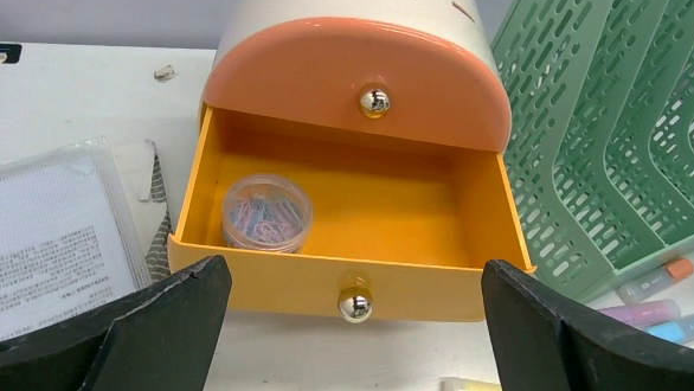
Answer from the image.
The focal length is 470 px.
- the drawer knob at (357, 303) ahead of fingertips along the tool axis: 6 cm.
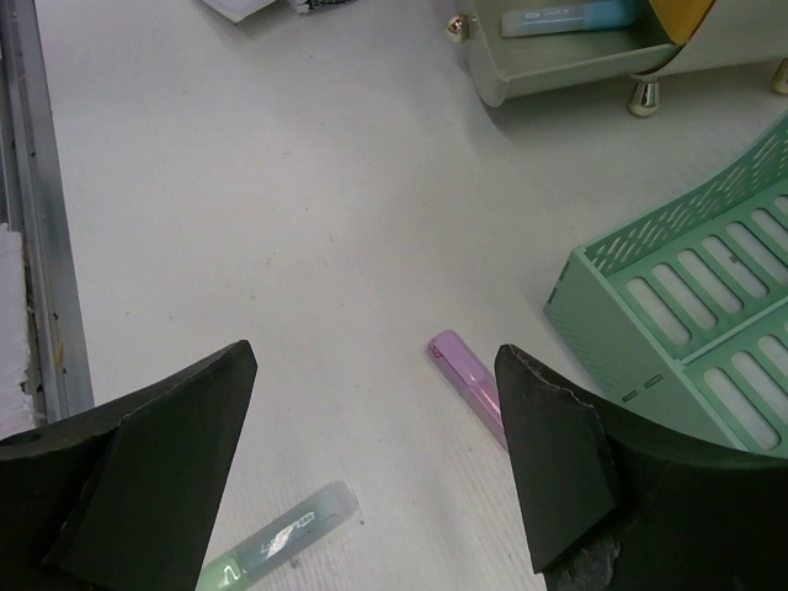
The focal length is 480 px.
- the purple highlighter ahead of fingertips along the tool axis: 9 cm.
